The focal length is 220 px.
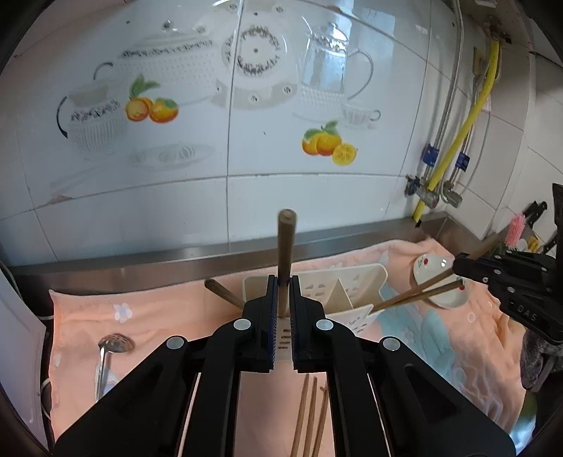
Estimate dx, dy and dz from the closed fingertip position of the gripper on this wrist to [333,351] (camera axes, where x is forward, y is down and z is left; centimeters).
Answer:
(-6.7, 0.7, -1.7)

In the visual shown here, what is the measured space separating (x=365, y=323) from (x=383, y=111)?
327 millimetres

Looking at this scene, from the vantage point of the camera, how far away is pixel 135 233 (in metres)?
0.26

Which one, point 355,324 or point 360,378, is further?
point 355,324

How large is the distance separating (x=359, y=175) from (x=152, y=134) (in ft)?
1.04

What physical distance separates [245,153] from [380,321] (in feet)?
1.24

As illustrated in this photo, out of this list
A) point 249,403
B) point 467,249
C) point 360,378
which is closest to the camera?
point 360,378

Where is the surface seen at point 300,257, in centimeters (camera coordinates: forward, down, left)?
(37.2, 5.3, -2.9)

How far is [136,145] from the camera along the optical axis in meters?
0.20

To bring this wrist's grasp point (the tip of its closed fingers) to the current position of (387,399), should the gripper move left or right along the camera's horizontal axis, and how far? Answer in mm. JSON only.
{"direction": "right", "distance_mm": 33}

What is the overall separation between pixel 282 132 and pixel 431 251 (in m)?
0.52

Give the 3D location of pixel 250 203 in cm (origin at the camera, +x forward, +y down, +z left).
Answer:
(30.6, -3.4, 4.8)

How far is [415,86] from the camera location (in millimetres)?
271

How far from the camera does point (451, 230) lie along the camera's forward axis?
0.53 metres

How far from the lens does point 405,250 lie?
47.7cm

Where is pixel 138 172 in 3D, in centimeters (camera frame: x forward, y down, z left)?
(21.6, -6.7, 17.8)

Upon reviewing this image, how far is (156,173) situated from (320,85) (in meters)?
0.23

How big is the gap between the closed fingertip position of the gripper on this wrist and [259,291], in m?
0.13

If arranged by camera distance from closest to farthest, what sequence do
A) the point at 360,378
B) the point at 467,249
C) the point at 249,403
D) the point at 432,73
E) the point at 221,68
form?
the point at 360,378, the point at 221,68, the point at 249,403, the point at 432,73, the point at 467,249

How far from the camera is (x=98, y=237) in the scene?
9.25 inches

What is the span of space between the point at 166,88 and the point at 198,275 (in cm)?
26.4

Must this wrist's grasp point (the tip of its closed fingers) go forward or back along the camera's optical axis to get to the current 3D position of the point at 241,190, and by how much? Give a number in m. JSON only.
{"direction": "forward", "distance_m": 0.157}

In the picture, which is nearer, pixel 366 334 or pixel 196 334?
pixel 196 334

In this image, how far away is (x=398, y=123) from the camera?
12.17 inches

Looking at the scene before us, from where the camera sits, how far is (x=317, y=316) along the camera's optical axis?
8.8 centimetres

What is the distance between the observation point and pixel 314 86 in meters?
0.23

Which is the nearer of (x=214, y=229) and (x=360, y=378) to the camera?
(x=360, y=378)
